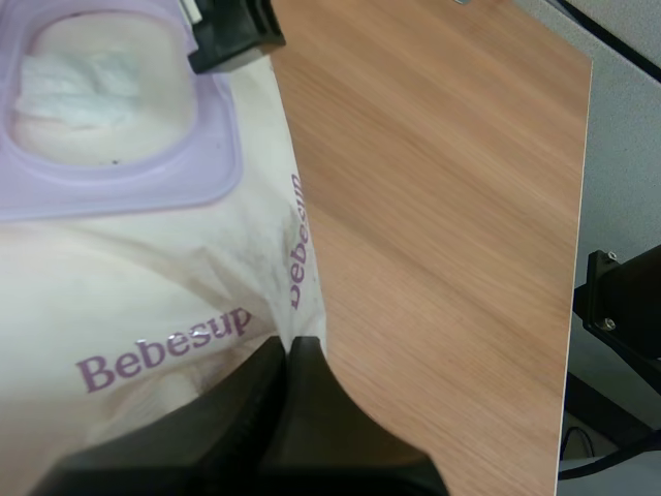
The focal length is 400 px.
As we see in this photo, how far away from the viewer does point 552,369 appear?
0.248 meters

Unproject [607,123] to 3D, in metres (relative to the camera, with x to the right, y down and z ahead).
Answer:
(0.470, -0.216, 0.692)

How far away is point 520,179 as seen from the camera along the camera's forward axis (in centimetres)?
34.3

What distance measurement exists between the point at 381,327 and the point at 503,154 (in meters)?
0.222

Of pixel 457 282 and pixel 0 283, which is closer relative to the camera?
pixel 0 283

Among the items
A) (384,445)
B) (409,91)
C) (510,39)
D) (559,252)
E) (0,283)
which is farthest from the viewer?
(510,39)

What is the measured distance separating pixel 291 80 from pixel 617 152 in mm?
693

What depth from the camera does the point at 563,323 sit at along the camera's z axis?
10.75 inches

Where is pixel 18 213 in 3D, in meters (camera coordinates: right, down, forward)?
(-0.081, -0.009, 0.101)

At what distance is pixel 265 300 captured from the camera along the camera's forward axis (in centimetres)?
11.8

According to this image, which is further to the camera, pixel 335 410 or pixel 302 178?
pixel 302 178

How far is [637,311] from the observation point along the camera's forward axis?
29.6cm

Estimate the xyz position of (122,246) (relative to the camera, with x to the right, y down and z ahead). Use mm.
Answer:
(-58, 0, 108)

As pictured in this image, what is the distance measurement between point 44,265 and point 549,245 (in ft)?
1.047

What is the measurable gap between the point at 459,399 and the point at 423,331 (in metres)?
0.039

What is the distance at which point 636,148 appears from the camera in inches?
27.68

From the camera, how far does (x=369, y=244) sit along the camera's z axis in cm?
24.0

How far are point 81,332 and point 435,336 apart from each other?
17.5 centimetres

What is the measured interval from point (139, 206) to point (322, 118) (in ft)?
0.641

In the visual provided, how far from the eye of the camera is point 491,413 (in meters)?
0.215

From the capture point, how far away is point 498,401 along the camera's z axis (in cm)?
22.1

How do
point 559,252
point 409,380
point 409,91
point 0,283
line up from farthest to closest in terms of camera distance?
point 409,91 → point 559,252 → point 409,380 → point 0,283

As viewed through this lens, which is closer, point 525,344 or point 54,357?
point 54,357
